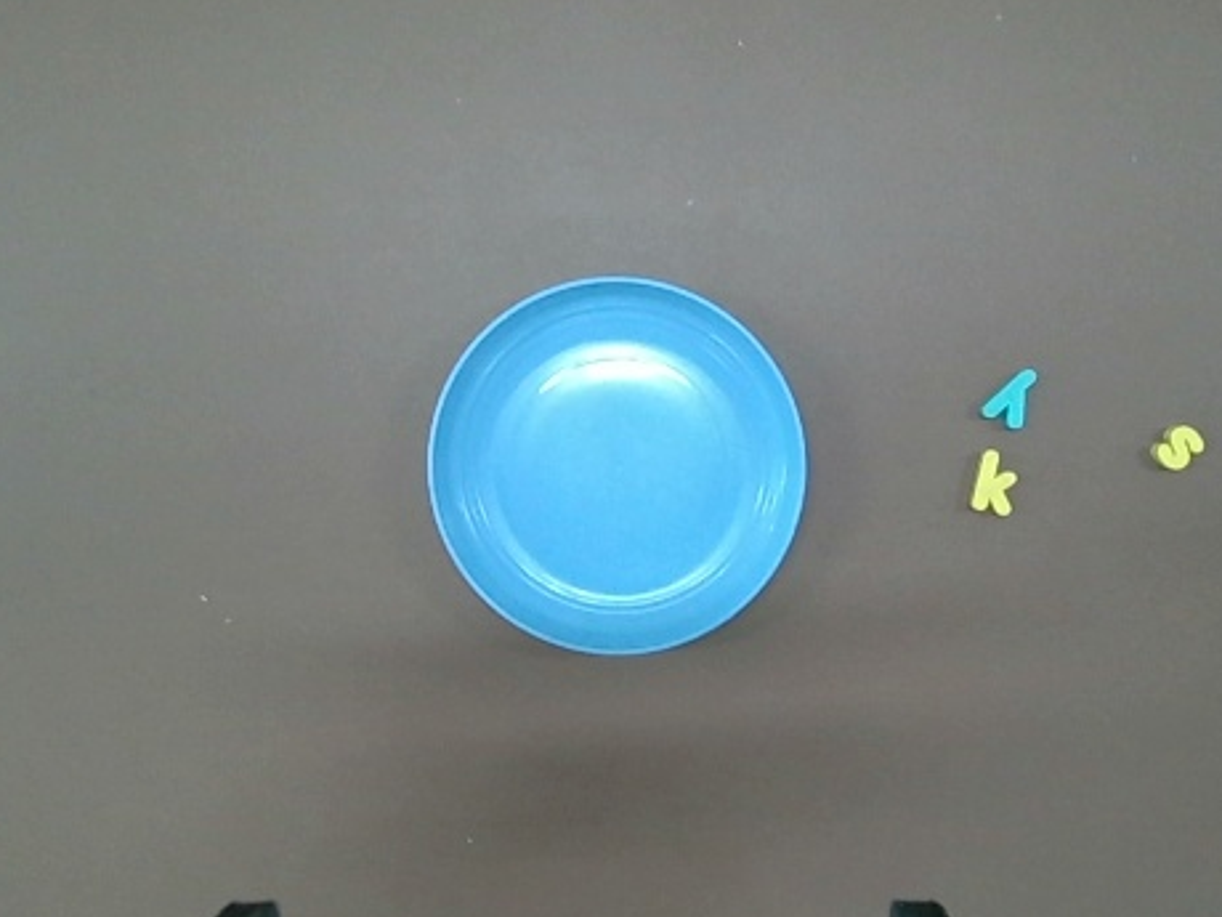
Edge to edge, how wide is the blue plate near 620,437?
around 19.7 centimetres
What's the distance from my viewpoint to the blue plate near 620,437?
around 55.4 centimetres
